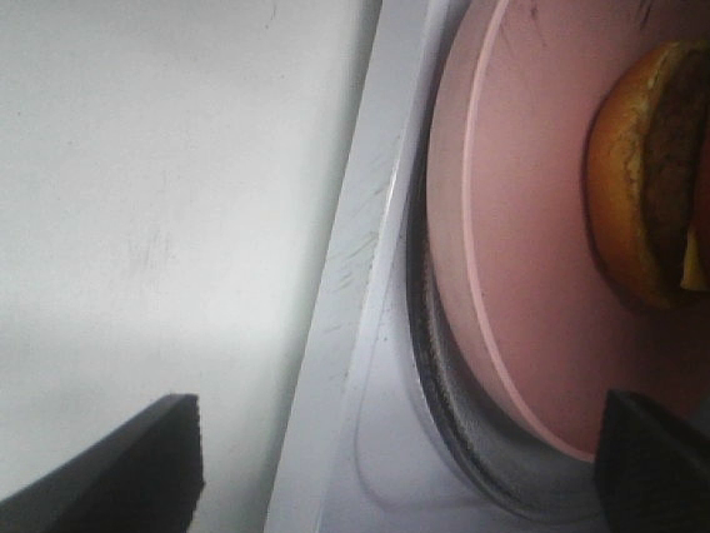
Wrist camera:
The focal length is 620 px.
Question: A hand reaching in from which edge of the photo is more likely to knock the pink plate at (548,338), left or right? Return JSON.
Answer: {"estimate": "right"}

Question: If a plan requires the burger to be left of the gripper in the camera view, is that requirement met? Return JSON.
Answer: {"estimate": "no"}

